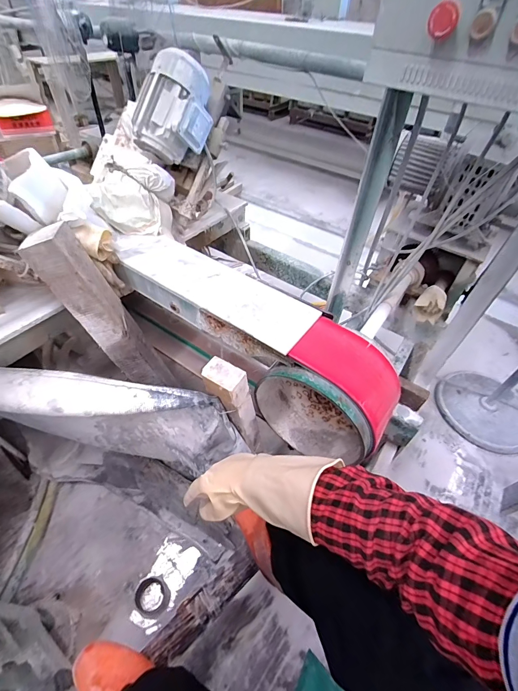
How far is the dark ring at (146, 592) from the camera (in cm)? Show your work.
Opposite edges: (152, 576), (152, 618)
Physical size ≈ 12.6 cm
Size in the image = 618 − 576 = 42 px
Focal length ≈ 320 px
Distance = focal length × physical size / size in the image = 320 × 12.6 / 42 = 96.0 cm
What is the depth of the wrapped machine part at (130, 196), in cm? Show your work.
Opposite edges: (101, 177), (171, 236)
Physical size ≈ 24.4 cm
Size in the image = √((171 − 101)² + (236 − 177)²) = 92 px
Distance = focal length × physical size / size in the image = 320 × 24.4 / 92 = 84.9 cm
